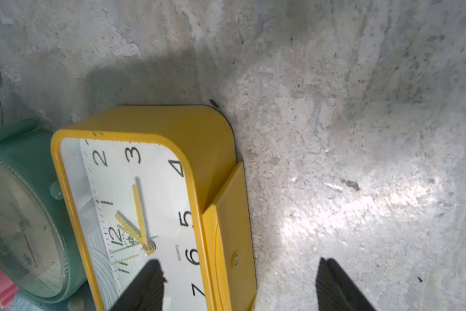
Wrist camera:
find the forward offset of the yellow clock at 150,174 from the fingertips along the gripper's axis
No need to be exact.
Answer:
Roughly 6 cm.
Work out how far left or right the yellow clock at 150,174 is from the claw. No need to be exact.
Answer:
Left: 5 cm.
